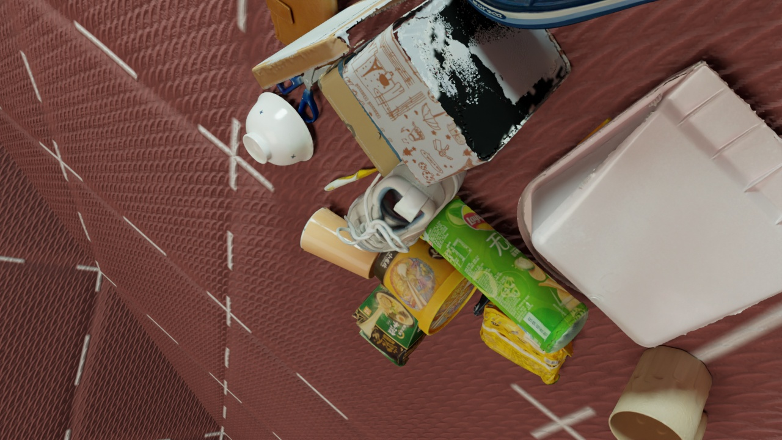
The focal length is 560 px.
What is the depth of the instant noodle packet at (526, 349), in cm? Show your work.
Opposite edges: (483, 310), (572, 354)
True span ≈ 13.7 cm
Span in the image = √((572 - 483)² + (354 - 310)²) = 99 px
Depth = focal length × true span / span in the image = 560 × 13.7 / 99 = 77.5 cm
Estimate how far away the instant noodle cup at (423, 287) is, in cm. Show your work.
Opposite edges: (379, 255), (447, 324)
True span ≈ 13.4 cm
Span in the image = √((447 - 379)² + (324 - 255)²) = 97 px
Depth = focal length × true span / span in the image = 560 × 13.4 / 97 = 77.4 cm
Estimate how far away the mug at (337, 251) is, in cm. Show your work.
Opposite edges: (305, 224), (376, 257)
True span ≈ 12.5 cm
Span in the image = √((376 - 305)² + (257 - 224)²) = 78 px
Depth = focal length × true span / span in the image = 560 × 12.5 / 78 = 89.7 cm
